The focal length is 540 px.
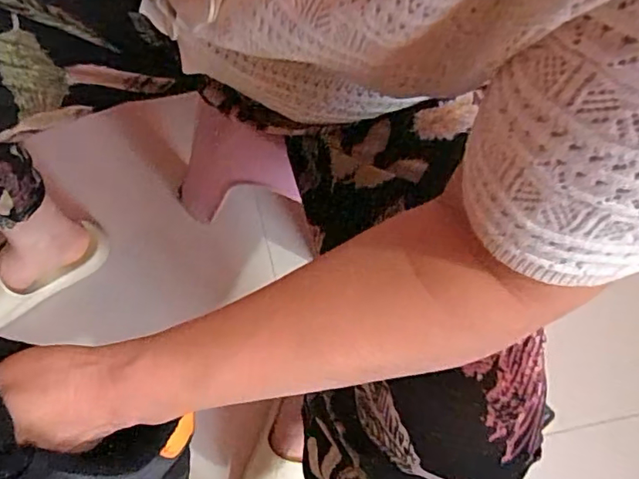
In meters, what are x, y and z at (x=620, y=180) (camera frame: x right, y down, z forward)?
(0.089, -0.016, 0.192)

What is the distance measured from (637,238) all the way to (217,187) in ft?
1.77

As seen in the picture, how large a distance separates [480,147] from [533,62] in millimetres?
43

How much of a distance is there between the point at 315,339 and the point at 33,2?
310 millimetres

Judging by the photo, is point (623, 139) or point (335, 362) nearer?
point (623, 139)

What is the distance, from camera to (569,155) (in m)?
0.20

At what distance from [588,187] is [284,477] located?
0.54 meters

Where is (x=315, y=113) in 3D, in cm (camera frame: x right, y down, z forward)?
(-0.8, -8.5, 39.9)

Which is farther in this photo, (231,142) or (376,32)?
(231,142)

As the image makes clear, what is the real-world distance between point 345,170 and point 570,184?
0.725 feet

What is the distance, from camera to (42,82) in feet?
1.29

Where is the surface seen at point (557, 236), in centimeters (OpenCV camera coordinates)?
(8.2, 0.1, 21.9)

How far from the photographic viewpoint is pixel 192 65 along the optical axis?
1.319 ft

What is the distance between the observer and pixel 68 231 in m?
0.67

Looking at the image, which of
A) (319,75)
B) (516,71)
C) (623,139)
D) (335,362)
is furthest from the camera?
(319,75)

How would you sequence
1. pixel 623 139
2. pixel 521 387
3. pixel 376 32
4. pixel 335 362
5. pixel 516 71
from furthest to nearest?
pixel 521 387, pixel 335 362, pixel 376 32, pixel 516 71, pixel 623 139

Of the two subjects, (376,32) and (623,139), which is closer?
(623,139)

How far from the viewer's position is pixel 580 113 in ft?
0.61

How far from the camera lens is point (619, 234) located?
0.21 m

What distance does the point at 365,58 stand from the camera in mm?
259

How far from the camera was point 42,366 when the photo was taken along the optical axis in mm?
252

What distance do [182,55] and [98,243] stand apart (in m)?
0.42

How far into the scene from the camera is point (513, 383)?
297mm
